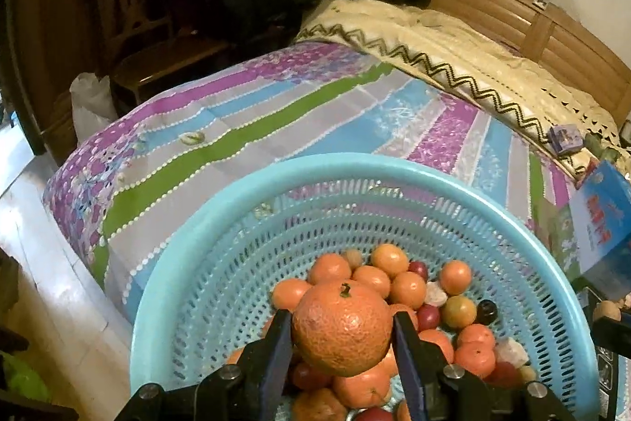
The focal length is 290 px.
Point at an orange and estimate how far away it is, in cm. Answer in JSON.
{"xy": [342, 327], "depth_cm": 10.1}
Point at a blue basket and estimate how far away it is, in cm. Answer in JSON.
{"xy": [171, 271], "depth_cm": 14.5}
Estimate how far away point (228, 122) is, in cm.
39.4
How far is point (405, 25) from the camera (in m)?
0.818
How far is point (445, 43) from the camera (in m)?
0.793
